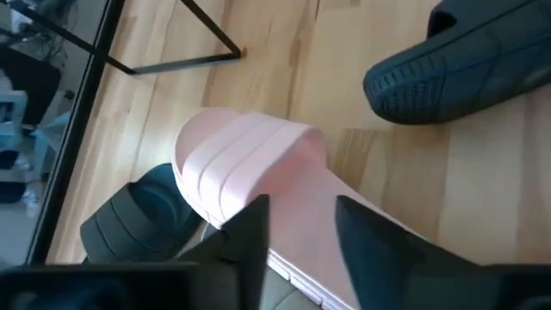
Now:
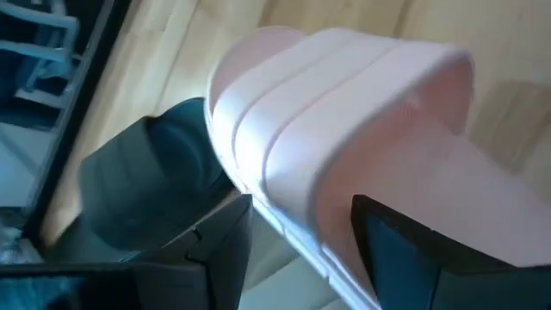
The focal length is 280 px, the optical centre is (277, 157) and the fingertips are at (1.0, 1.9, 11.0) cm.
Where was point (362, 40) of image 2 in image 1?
[267, 121]
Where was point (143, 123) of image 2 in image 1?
[127, 188]
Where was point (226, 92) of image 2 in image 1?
[190, 157]
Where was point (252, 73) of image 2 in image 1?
[207, 142]
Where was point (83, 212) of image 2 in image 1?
[86, 259]
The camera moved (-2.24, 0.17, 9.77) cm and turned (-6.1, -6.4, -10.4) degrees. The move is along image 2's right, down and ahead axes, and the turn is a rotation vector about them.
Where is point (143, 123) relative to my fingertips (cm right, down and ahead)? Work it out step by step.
Match in image 1: (127, 188)
Lens distortion: small
With the camera's turn undone = (127, 188) rotated by (6.1, 6.4, 10.4) degrees = (165, 134)
Shift in x = 165 - 143 = 22 px
Pixels from centre = 165 - 277 = -112 px
Depth = (focal length * move right - pixels from centre * move ahead) / shift = (280 * (-2.24) - (-112) * 9.77) / 22 = (-627.2 - (-1094.24)) / 22 = 467.04 / 22 = 21.2 cm
Right of the camera ~ -10.3 cm
Down from the camera ~ -2.6 cm
From the fingertips = (right, down, depth) - fingertips = (-10.3, -2.6, 21.2) - (1.0, 1.9, 11.0) = (-11.3, -4.5, 10.2) cm
Would the fingertips close on that exact spot? no
